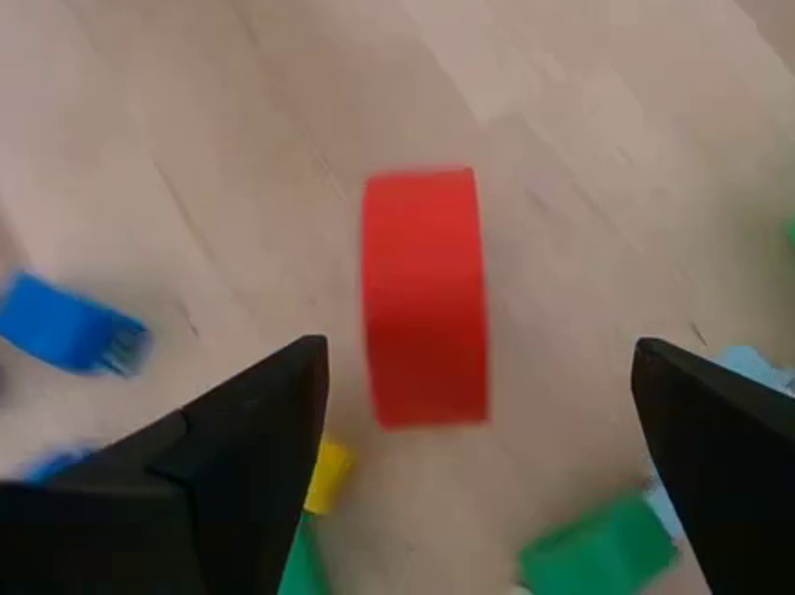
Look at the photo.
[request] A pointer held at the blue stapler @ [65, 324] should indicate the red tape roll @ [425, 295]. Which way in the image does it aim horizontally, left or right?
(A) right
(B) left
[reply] A
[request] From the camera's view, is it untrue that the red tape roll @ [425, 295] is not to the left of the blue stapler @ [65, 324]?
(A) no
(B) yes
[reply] A
